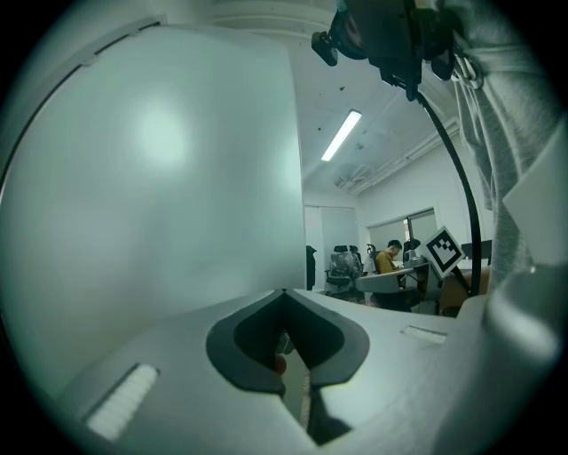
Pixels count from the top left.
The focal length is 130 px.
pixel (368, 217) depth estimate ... 325 centimetres
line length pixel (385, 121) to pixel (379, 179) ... 145 centimetres
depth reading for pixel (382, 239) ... 288 centimetres
